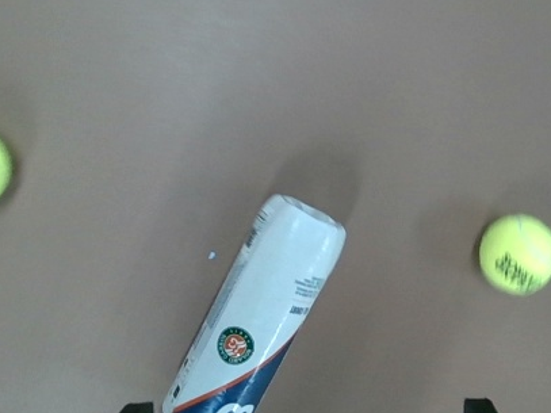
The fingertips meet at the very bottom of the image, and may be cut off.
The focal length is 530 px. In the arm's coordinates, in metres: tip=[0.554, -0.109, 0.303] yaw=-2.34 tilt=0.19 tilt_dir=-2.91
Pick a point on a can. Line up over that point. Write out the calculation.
Can: at (284, 262)
Spot straight below the gripper: (275, 226)
Gap right in the picture ≈ 0.006 m
Gap up in the picture ≈ -0.026 m
Picture right, in the arm's axes = (cos(yaw), sin(yaw)) = (cos(-2.34), sin(-2.34)) = (-0.696, -0.718)
Picture up, in the arm's axes = (-sin(yaw), cos(yaw)) = (0.718, -0.696)
Move = gap right · picture right + gap up · picture up = 0.006 · (-0.696, -0.718) + (-0.026) · (0.718, -0.696) = (-0.023, 0.014) m
Target = tip + move = (0.554, -0.109) + (-0.023, 0.014) = (0.531, -0.095) m
Length of the move = √((-0.023)² + 0.014²) = 0.027 m
Lined up before moving (within 0.02 m)? 0.027 ≥ 0.02, so no
